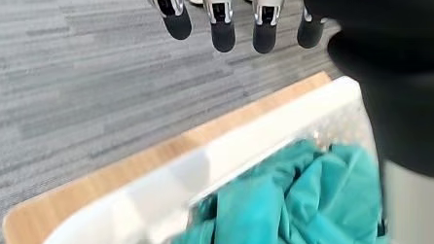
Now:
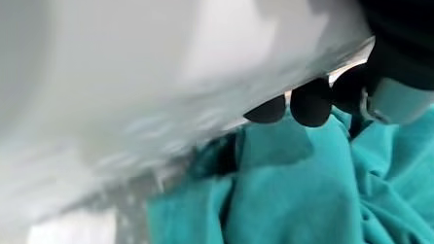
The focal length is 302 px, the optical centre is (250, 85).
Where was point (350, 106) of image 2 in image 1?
on the gripper
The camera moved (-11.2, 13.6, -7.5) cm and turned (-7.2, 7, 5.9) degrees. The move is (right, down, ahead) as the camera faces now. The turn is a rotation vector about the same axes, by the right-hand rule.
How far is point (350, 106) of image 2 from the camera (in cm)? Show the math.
Same point in image 1: it moves with the camera, so can't triangulate
Estimated depth ≈ 11.3 cm
